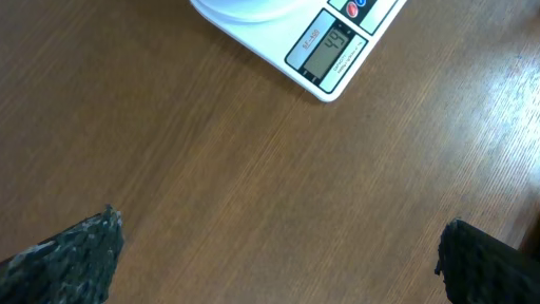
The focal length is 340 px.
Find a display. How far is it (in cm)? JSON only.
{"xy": [331, 46], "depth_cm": 33.0}
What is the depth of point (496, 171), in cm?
32.5
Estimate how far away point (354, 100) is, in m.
0.339
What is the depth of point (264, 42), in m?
0.325
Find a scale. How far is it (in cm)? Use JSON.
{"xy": [312, 25], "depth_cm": 33.0}
